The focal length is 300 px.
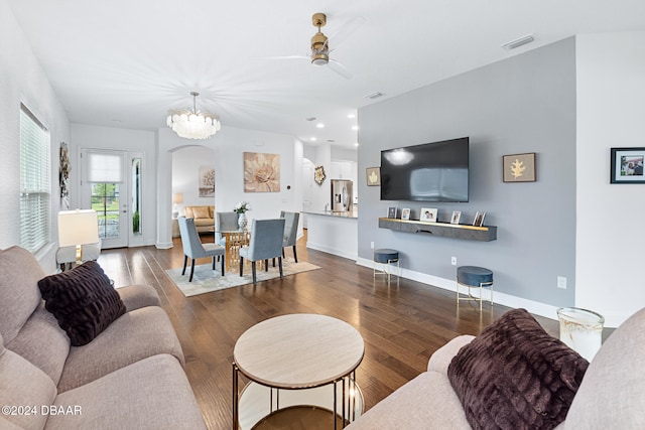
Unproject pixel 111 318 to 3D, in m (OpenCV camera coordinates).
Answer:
(-1.32, 0.65, 1.87)

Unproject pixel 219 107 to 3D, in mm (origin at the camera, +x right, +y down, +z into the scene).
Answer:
(-1831, -1911, 5277)

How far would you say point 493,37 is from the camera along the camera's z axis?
2.93 metres

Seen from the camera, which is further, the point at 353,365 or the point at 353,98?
the point at 353,98

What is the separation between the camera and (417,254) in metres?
4.44

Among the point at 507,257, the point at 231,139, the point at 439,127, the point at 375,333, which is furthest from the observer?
the point at 231,139

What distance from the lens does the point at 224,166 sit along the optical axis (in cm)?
698

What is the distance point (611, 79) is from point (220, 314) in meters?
4.52

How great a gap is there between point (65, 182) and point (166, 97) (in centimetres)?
263

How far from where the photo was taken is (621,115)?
9.18 feet

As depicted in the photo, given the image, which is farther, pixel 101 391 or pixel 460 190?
pixel 460 190

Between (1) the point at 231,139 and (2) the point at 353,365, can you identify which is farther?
(1) the point at 231,139

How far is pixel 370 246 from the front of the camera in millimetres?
5211

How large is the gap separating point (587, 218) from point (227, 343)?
360 centimetres

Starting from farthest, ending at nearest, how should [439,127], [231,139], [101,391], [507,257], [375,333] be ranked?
1. [231,139]
2. [439,127]
3. [507,257]
4. [375,333]
5. [101,391]

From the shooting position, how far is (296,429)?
60.9 inches

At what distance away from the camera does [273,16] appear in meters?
2.57

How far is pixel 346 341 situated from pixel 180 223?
3.64m

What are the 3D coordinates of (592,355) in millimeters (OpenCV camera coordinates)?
(1142, 598, 1262)

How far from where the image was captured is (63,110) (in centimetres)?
530

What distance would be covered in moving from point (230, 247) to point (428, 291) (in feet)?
11.0

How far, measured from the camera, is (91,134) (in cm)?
654

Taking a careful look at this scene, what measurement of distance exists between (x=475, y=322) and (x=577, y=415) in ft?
8.42
